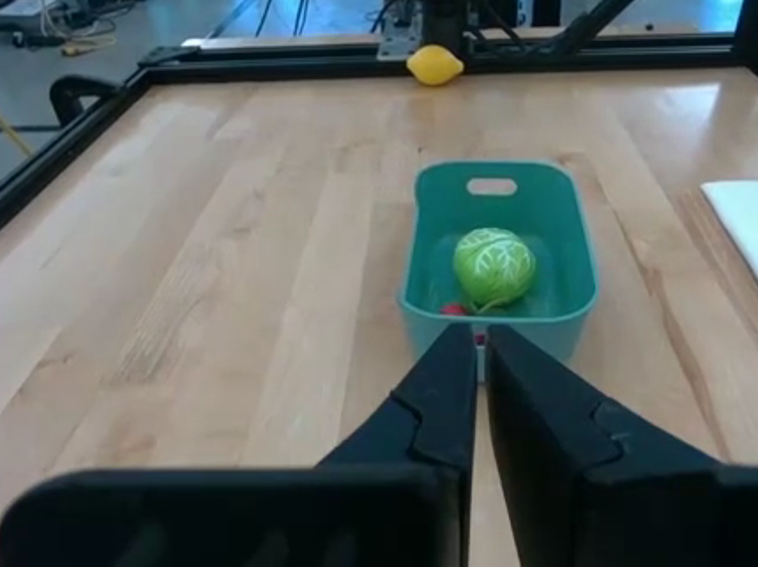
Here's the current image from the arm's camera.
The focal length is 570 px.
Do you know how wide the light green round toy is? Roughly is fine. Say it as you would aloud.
forty-four millimetres
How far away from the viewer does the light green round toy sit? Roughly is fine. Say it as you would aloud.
three hundred twenty-six millimetres
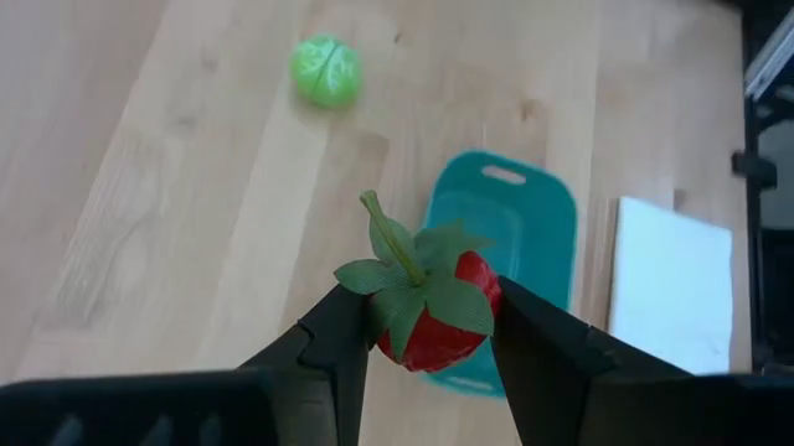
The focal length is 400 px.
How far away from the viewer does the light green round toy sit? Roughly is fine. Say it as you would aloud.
two hundred sixty-nine millimetres
